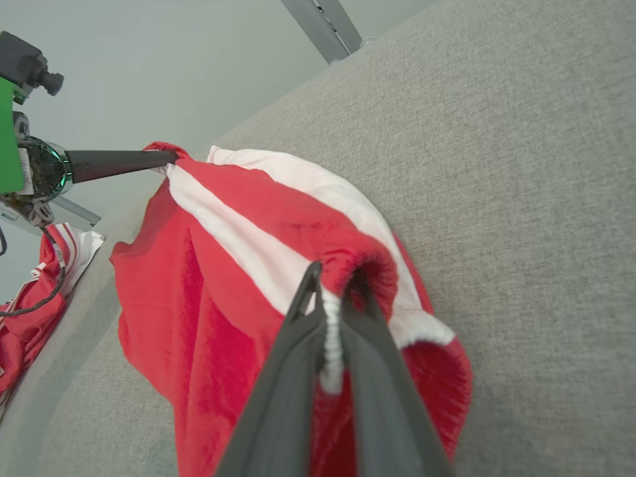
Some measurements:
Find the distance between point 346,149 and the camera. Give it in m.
About 0.22 m from the camera.
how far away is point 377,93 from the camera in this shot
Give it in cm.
Somewhere near 23 cm.
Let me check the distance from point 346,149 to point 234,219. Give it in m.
The distance is about 0.08 m.
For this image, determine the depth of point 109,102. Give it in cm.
I'd estimate 77 cm.
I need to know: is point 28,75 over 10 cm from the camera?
yes
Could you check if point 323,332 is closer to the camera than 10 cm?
yes
